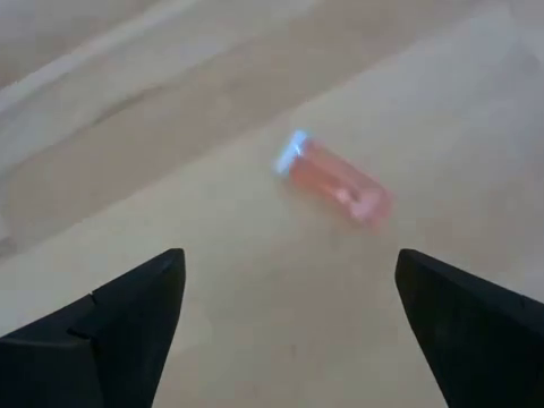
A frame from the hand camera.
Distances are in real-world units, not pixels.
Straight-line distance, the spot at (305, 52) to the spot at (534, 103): 13.5cm.
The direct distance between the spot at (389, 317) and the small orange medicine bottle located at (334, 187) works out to 7.9cm.
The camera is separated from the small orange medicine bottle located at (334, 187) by 21.2cm.
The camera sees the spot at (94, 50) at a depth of 21.5cm.
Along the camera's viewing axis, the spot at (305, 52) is 21.7cm out.
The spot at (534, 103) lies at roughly 21.7cm from the camera.
